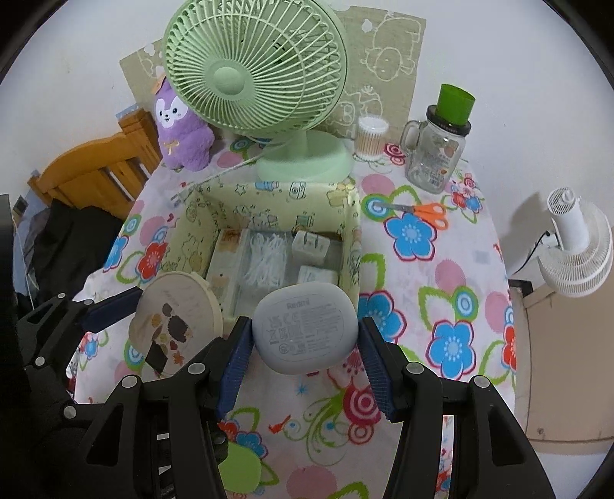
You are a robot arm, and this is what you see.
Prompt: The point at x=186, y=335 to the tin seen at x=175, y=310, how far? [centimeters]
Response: Just about 1.9 centimeters.

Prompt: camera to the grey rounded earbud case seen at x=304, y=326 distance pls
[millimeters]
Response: It's roughly 107 millimeters from the lens.

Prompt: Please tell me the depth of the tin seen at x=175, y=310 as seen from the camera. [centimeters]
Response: Close to 13.8 centimeters.

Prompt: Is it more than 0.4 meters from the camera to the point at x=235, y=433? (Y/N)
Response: N.

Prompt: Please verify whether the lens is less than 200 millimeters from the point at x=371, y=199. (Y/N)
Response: N.

